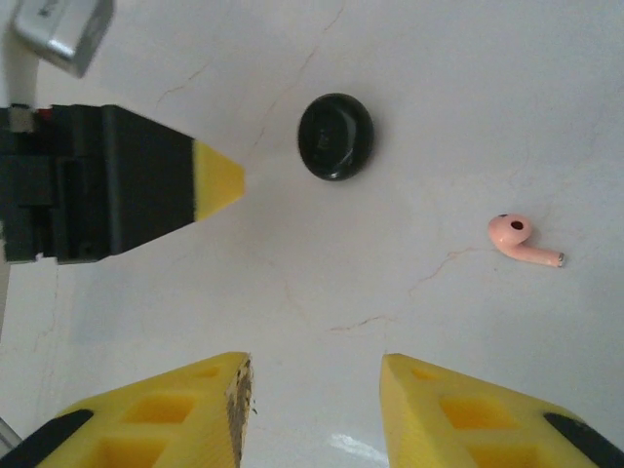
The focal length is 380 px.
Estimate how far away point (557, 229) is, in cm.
16.2
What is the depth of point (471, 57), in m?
0.193
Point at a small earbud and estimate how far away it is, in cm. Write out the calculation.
Pixel: (508, 229)
Edges: (496, 217), (544, 264)
Apparent size = √((544 - 496)² + (264 - 217)²) = 67 px
True size ≈ 2.8 cm
Depth = focal length · true size / apparent size = 380 · 2.8 / 67 = 15.9 cm
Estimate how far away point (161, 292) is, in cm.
33.6
